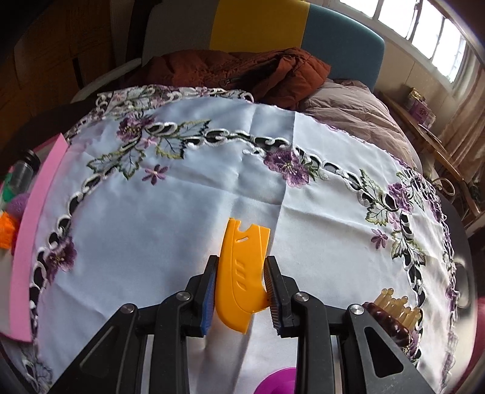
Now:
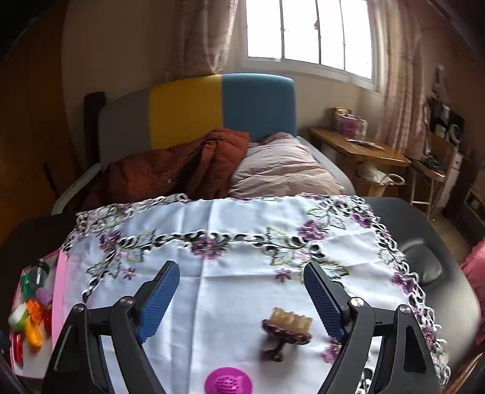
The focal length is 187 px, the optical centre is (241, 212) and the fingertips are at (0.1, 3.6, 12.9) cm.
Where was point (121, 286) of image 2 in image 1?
[135, 192]
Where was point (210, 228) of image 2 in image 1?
[294, 140]
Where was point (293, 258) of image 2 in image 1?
[387, 221]
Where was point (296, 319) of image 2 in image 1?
[410, 314]
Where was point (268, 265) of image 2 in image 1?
[363, 219]
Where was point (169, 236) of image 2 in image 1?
[232, 133]
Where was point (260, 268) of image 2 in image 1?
[355, 219]
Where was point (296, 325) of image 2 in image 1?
[409, 323]
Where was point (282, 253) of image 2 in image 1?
[377, 209]
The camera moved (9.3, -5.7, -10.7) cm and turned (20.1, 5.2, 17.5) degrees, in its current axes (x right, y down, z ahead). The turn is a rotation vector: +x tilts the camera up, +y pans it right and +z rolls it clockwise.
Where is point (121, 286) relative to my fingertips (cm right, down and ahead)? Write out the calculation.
Same point in image 1: (135, 192)
Lens distortion: too large to triangulate
Depth by eye ≈ 25.4 cm
Right of the camera ≈ -20.7 cm
Down from the camera ≈ 12.8 cm
Offset = (right, down, depth) - fingertips = (-20.7, 12.8, 25.4) - (0.1, 3.6, 12.9) = (-20.8, 9.2, 12.5) cm
Would closing now pinch that exact spot? no
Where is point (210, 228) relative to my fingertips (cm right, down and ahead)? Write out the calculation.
Same point in image 1: (294, 140)
Lens distortion: small
Without the rotation = (294, 140) rotated by (-20.1, -5.2, -17.5) degrees = (261, 200)
Disparity in x = 261 - 210 = 51 px
Pixels from centre = 261 - 241 = 20 px
Depth = (focal length × move right - pixels from centre × move ahead) / disparity = (187 × 9.3 - 20 × (-10.7)) / 51 = (1739.1 - (-214)) / 51 = 1953.1 / 51 = 38.3 cm
Right of the camera = (x - centre x) × depth / focal length = (210 - 241) × 38.3 / 187 = -6.3 cm
Down from the camera = (y - centre y) × depth / focal length = (228 - 212) × 38.3 / 187 = 3.3 cm
Offset = (right, down, depth) - fingertips = (-6.3, 3.3, 38.3) - (0.1, 3.6, 12.9) = (-6.4, -0.3, 25.4) cm
Would closing now pinch that exact spot? no
